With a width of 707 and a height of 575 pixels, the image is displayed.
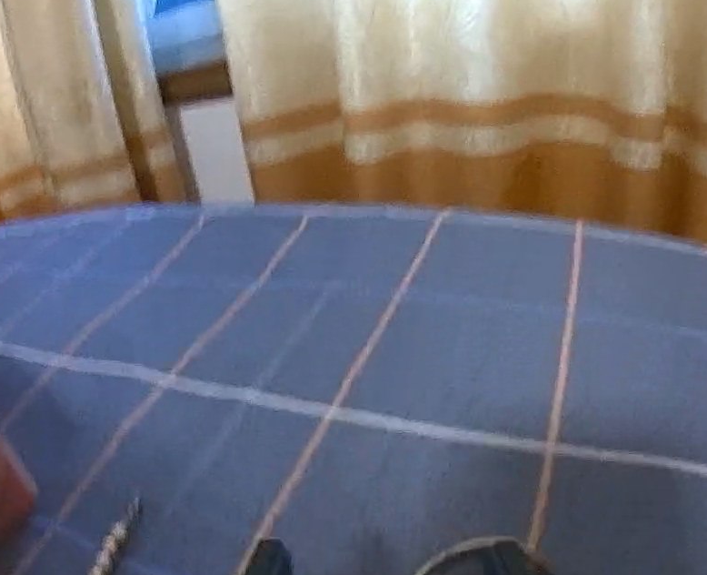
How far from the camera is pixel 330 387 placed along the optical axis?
23.8 centimetres

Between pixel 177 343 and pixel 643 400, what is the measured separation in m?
0.23

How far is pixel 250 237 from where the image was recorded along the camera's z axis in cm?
38.1

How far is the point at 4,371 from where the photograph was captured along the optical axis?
29.7cm

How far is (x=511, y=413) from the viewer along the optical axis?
0.21 m

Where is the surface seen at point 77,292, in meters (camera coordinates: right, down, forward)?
(-0.196, -0.005, 0.365)

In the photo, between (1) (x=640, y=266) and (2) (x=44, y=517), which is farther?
(1) (x=640, y=266)

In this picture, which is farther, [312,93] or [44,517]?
[312,93]

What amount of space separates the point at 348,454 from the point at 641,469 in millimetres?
109

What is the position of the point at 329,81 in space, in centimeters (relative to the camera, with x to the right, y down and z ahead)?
(-3.5, -28.7, 73.6)

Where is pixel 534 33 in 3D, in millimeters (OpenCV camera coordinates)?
(210, -321, 608)

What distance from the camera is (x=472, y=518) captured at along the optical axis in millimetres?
168

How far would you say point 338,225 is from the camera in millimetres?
373

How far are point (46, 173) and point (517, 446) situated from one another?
91.6 cm

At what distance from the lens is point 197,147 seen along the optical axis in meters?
0.91

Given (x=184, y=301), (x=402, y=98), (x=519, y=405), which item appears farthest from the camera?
(x=402, y=98)

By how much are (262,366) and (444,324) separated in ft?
0.29

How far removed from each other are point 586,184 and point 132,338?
58.8 centimetres

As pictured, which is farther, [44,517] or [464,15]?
[464,15]

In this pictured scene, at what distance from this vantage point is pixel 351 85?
0.64m

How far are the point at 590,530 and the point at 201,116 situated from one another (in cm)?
87.6

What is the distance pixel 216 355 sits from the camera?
0.27 metres

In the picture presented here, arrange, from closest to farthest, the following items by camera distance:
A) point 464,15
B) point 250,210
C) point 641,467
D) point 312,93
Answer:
point 641,467, point 250,210, point 464,15, point 312,93
